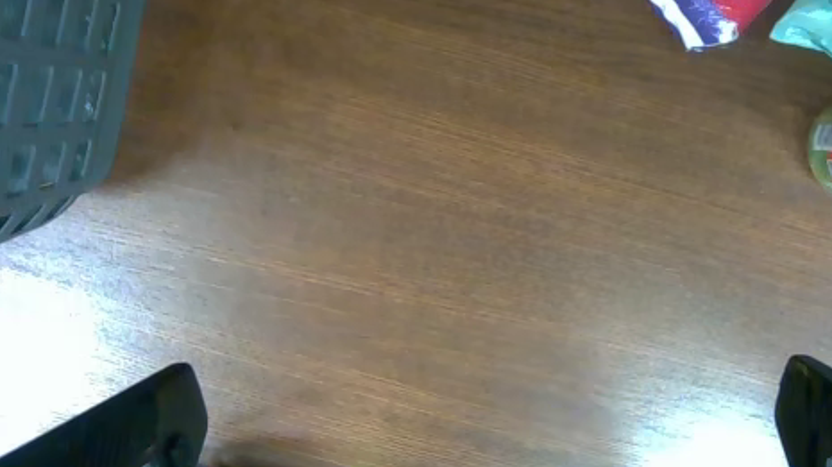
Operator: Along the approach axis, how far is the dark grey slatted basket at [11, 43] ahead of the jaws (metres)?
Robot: 0.162
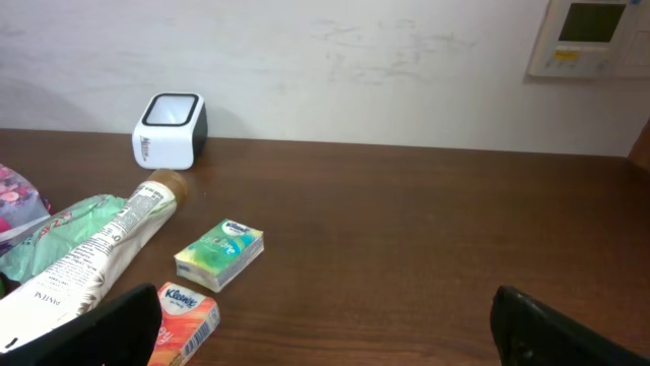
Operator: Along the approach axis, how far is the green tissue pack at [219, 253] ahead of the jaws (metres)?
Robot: 0.185
